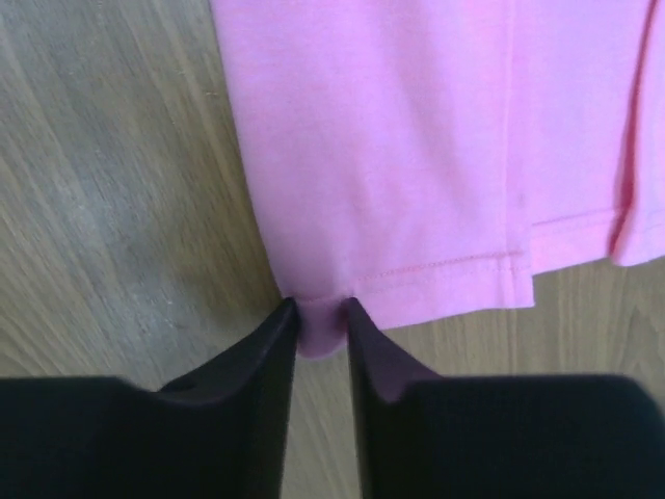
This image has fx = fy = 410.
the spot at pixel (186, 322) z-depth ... 14.5 cm.
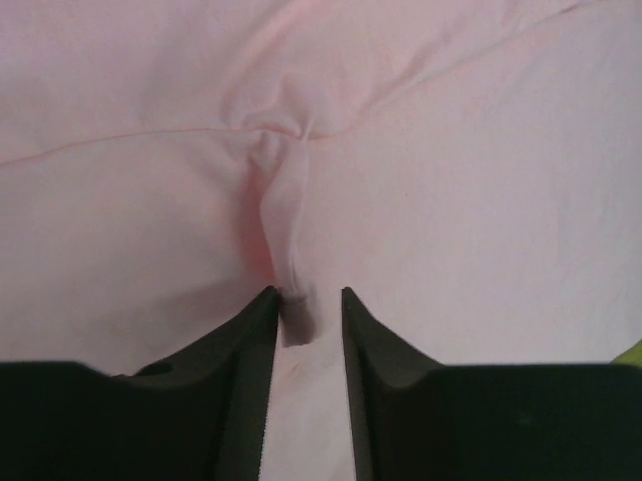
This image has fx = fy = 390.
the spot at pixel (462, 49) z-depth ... 19.0 cm.
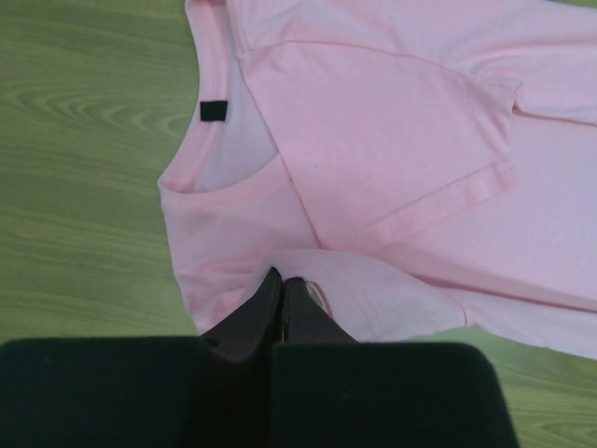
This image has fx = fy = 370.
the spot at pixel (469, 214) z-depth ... 30.6 cm.
